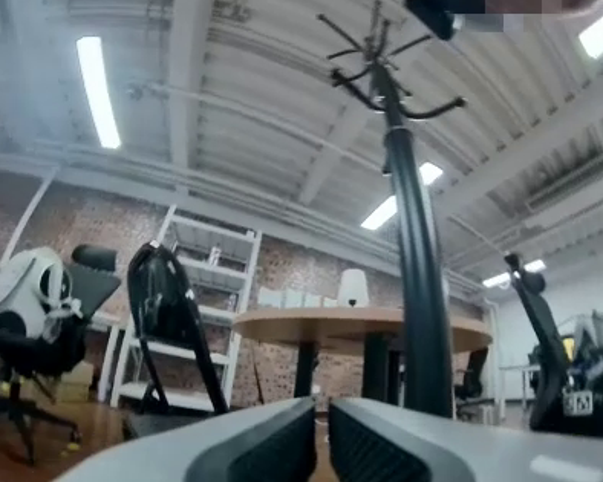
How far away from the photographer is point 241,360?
2.15 meters

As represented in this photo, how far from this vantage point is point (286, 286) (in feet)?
9.20

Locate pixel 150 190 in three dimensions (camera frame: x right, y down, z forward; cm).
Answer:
(-190.6, -70.3, 270.2)

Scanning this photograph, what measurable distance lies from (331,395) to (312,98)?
315.8 centimetres

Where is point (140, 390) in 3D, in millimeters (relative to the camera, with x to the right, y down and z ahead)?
(-1304, 1121, 1359)

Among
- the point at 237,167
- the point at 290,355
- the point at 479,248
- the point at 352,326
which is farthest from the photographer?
the point at 479,248

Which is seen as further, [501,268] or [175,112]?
[501,268]

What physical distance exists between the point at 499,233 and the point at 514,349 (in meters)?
2.38

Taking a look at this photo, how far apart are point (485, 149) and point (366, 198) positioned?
5.078 feet

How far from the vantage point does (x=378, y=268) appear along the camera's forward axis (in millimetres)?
3538

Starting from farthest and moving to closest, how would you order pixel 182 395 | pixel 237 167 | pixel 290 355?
pixel 237 167
pixel 290 355
pixel 182 395

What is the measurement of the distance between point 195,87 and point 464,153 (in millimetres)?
2739

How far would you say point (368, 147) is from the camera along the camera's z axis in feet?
7.98

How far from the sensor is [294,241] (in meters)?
3.15

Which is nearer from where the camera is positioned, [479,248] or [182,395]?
[182,395]

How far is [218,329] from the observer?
7.302 ft

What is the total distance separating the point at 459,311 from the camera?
12.636 feet

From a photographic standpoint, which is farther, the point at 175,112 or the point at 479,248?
the point at 479,248

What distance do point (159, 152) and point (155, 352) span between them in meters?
2.37

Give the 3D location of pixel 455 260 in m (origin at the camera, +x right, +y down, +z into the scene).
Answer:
(2.774, 0.270, 3.701)

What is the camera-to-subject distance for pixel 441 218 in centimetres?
271.7

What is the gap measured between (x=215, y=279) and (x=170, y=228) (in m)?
0.72

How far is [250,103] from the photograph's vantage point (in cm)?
215.5
